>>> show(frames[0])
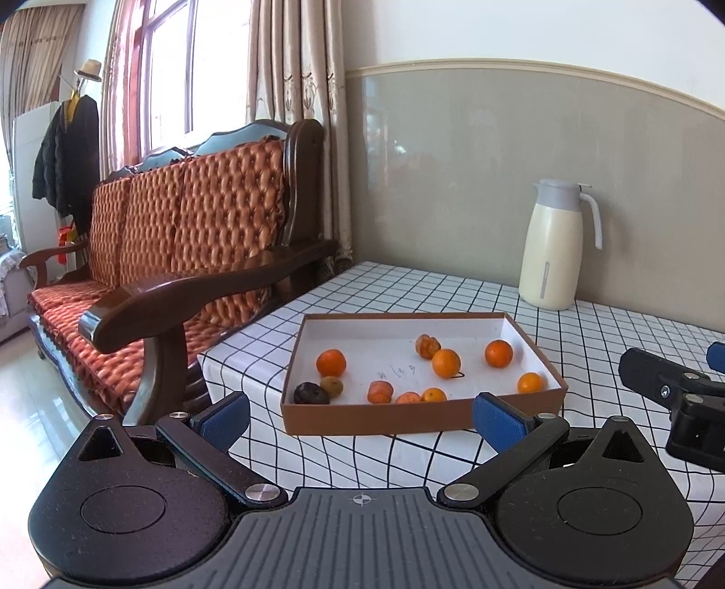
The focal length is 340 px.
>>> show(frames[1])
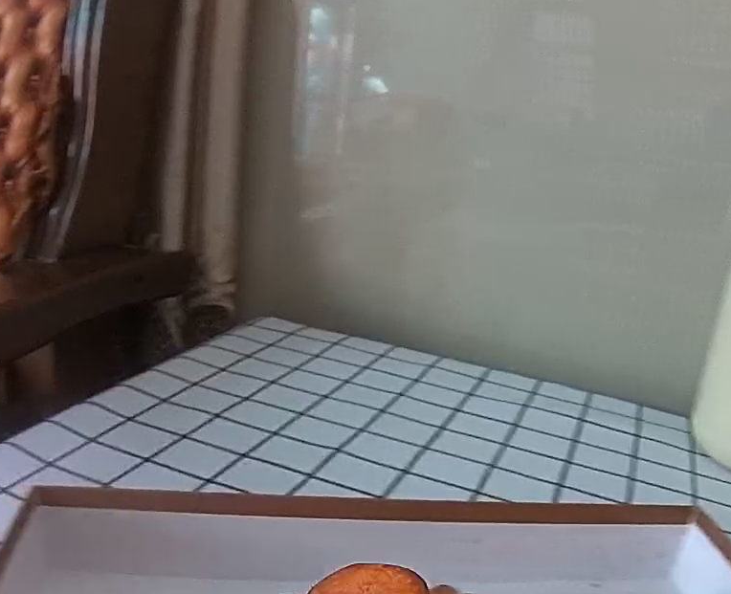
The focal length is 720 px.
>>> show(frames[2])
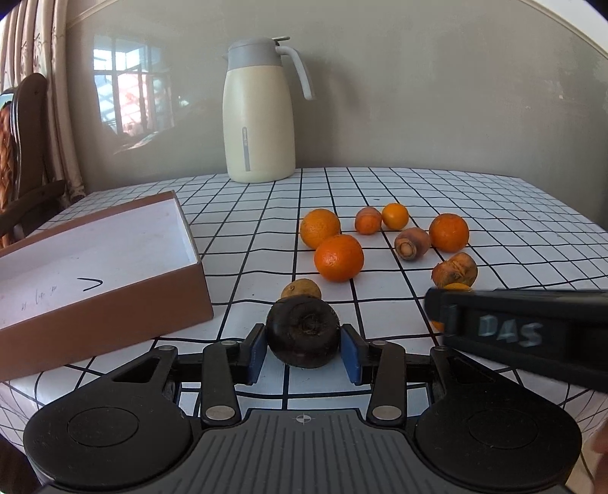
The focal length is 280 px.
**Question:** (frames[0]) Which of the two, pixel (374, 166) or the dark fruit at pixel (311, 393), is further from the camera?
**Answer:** pixel (374, 166)

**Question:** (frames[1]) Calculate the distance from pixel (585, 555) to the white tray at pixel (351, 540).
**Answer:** about 4.7 inches

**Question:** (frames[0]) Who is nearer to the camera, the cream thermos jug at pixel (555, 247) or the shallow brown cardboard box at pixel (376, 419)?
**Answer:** the shallow brown cardboard box

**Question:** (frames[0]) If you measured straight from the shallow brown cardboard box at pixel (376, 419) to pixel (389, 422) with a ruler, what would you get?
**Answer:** about 0.5 inches

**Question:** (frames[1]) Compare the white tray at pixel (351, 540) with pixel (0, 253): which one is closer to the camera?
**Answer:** the white tray at pixel (351, 540)

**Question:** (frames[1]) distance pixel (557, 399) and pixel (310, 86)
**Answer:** about 15.8 inches

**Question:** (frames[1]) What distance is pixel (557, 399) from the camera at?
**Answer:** about 23.6 inches

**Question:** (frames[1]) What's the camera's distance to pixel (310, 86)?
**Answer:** about 28.7 inches

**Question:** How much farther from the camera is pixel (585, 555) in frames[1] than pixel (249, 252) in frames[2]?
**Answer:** 1.9 inches

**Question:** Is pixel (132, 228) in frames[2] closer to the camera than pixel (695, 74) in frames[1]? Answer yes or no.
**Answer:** yes

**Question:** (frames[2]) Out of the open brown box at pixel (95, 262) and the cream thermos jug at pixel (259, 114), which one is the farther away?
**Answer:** the cream thermos jug

